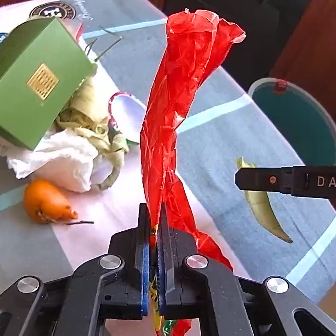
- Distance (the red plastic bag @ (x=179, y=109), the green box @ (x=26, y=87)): 13.5 centimetres
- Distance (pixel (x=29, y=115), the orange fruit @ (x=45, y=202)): 7.2 centimetres
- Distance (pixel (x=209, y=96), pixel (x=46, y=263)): 27.6 centimetres
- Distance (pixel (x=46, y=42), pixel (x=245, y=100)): 27.0 centimetres
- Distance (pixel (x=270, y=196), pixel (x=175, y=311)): 23.5 centimetres
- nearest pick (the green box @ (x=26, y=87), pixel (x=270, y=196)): the green box @ (x=26, y=87)
